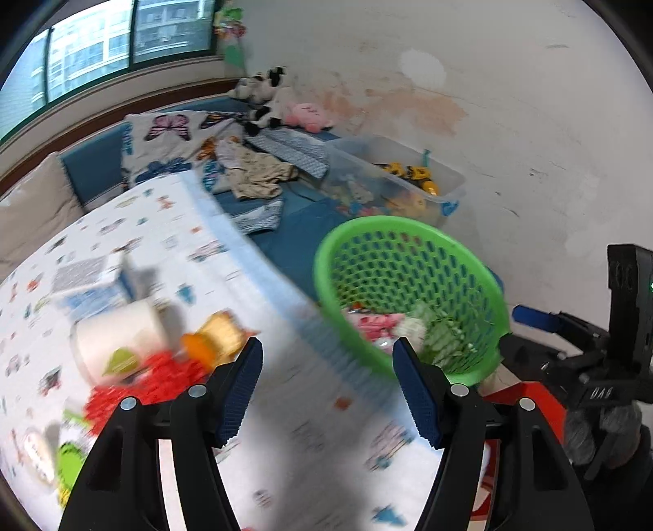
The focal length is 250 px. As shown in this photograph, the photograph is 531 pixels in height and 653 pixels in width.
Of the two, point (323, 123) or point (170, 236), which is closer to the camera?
point (170, 236)

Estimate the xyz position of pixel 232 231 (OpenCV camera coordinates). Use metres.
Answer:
(-0.126, -0.062, 0.317)

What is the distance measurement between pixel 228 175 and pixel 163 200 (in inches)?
24.70

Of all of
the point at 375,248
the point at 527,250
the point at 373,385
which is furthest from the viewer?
the point at 527,250

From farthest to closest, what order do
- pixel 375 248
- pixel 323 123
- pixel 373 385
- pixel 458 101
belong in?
pixel 323 123, pixel 458 101, pixel 375 248, pixel 373 385

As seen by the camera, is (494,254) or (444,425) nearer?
(444,425)

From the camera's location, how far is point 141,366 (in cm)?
15.3

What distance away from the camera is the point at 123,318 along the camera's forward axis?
0.15 metres

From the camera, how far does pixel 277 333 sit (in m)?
0.23

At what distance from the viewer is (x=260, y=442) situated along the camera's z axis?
0.528 feet

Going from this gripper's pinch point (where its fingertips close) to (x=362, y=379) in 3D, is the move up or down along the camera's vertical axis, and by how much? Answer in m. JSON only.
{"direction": "down", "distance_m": 0.055}

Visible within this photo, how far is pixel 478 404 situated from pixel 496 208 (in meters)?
0.89

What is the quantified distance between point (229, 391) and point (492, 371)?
0.26 metres

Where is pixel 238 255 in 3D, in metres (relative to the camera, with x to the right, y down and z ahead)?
(-0.105, -0.028, 0.289)

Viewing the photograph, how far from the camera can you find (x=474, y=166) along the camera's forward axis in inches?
27.48

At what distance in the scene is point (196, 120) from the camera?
2.761ft

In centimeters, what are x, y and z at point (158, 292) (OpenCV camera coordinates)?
(-18.8, 1.6, 23.8)

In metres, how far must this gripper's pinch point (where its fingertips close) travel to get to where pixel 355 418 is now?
0.10

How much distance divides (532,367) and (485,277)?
248 millimetres

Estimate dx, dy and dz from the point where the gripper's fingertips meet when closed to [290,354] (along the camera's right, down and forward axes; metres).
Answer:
(-0.032, 0.034, 0.086)

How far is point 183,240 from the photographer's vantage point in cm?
29.5

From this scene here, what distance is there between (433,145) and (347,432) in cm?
92.7

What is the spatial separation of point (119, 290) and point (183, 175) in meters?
0.34

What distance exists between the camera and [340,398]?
19.5 centimetres

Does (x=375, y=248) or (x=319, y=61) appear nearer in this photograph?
(x=375, y=248)

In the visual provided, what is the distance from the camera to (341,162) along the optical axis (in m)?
0.75

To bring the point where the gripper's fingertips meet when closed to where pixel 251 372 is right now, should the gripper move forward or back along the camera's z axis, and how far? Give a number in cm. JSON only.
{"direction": "back", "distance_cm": 3.4}
